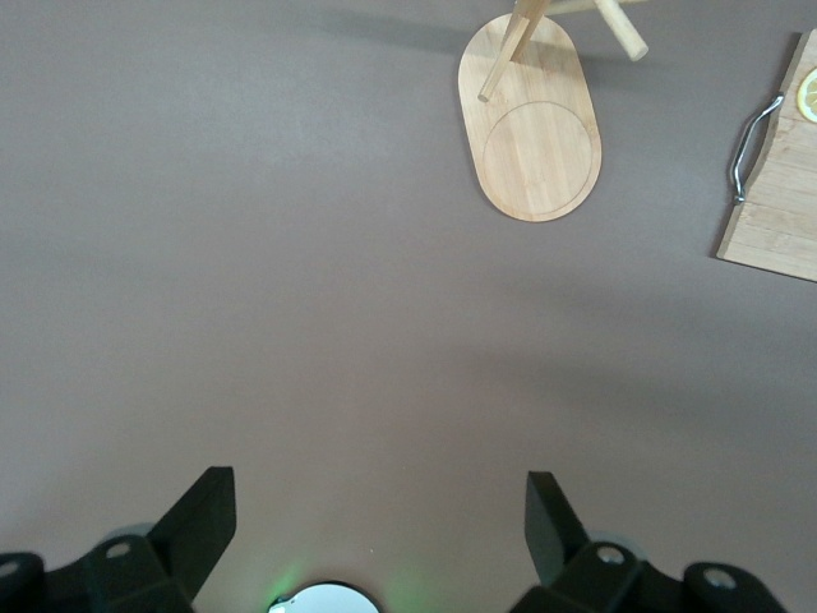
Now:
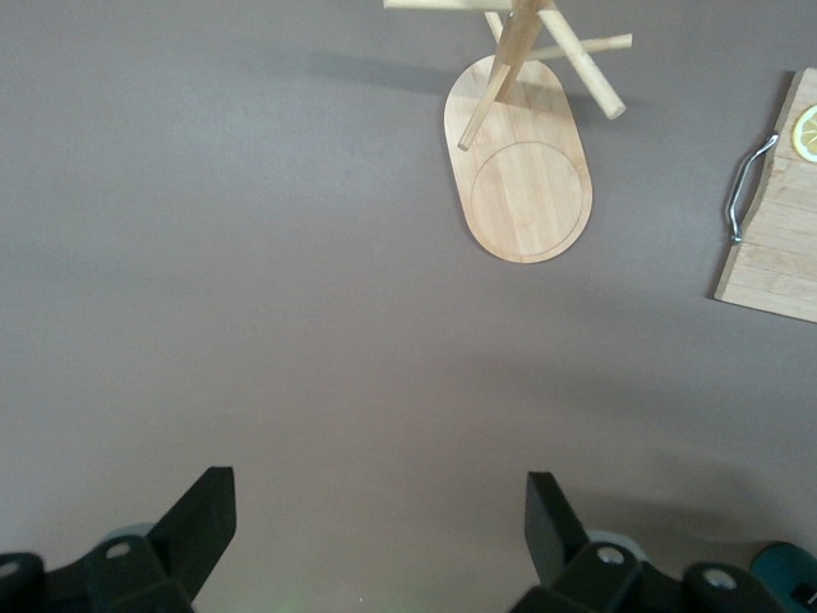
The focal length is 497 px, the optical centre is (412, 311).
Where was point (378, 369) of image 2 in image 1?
[390, 326]
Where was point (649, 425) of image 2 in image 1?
[651, 381]
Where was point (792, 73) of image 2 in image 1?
[798, 34]
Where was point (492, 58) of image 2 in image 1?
[507, 16]
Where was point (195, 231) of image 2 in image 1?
[211, 190]
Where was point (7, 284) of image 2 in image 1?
[22, 242]
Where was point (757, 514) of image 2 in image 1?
[751, 465]
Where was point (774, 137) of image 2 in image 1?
[779, 98]
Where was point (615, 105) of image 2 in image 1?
[639, 46]
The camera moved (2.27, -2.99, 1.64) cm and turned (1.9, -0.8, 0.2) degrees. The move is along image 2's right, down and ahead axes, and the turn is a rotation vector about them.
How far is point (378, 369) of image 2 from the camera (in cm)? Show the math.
Match in image 1: (390, 326)
Lens distortion: small
With the camera's turn undone = (390, 326) rotated by (-1.9, 0.8, -0.2) degrees = (397, 343)
Parallax in y = 343 - 369 = -26 px
Pixels from centre = 343 - 311 = 32 px
Depth = (focal length · move down - pixels from centre · move ahead) / parallax = (497 · (-2.99) - 32 · 1.64) / (-26) = (-1486.03 - 52.48) / (-26) = -1538.51 / (-26) = 59.2 cm
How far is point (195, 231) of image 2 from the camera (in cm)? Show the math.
Match in image 1: (211, 190)
Lens distortion: small
With the camera's turn undone = (211, 190) rotated by (-1.9, 0.8, -0.2) degrees = (220, 209)
Parallax in x = 220 - 195 = 25 px
Pixels from centre = 220 - 412 = -192 px
Depth = (focal length · move right - pixels from centre · move ahead) / parallax = (497 · 2.27 - (-192) · 1.64) / 25 = (1128.19 - (-314.88)) / 25 = 1443.07 / 25 = 57.7 cm
